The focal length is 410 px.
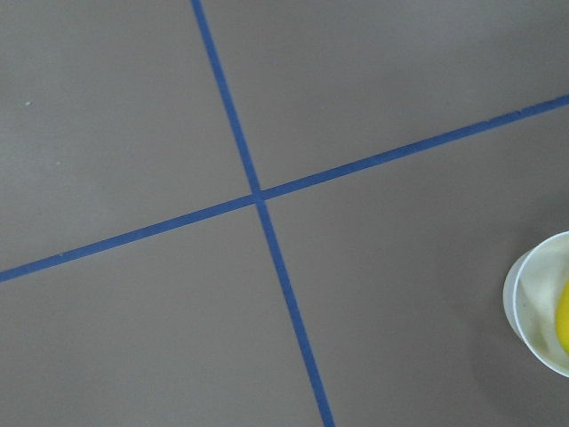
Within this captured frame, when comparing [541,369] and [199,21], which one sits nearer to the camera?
[541,369]

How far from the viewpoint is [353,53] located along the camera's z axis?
1.361ft

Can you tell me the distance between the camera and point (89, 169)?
0.420 metres

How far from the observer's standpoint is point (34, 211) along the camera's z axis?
41.9 cm

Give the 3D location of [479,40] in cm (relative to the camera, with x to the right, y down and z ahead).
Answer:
(19.3, -17.3, 40.8)

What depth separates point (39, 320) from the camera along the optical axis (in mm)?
406

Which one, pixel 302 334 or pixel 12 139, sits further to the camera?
pixel 12 139

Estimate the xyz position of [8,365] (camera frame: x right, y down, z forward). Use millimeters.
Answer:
(-271, 147, 403)

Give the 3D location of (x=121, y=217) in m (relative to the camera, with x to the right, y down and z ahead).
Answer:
(-0.163, 0.002, 0.412)

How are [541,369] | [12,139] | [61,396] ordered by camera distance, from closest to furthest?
[541,369], [61,396], [12,139]

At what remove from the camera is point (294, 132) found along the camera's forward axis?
1.346 feet

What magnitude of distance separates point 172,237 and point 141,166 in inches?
3.13

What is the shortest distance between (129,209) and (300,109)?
198 mm

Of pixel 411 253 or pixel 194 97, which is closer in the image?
pixel 411 253

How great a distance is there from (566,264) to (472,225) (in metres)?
0.086

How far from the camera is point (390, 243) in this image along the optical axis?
392mm

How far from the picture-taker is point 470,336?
0.377 m

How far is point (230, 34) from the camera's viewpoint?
0.426m

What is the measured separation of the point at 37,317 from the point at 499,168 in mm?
471

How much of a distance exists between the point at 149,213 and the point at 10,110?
0.190 m

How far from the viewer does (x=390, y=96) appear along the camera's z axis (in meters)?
0.408

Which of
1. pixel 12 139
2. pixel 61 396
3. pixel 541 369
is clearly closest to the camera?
pixel 541 369

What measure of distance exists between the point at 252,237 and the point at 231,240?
0.067 ft
